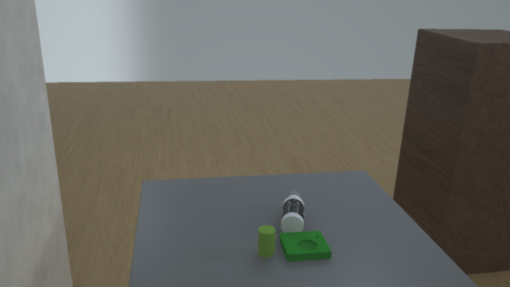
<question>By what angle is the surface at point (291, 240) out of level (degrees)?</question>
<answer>0</answer>
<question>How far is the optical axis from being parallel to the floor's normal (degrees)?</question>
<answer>70</answer>
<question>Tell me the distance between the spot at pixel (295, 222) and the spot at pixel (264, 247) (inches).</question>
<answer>4</answer>
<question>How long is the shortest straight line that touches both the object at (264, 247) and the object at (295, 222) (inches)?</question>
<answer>2</answer>
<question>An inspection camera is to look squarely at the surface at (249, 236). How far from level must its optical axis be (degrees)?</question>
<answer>90</answer>
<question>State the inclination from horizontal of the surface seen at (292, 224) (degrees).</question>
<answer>90</answer>
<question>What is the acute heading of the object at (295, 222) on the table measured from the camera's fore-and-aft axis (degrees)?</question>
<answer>6</answer>
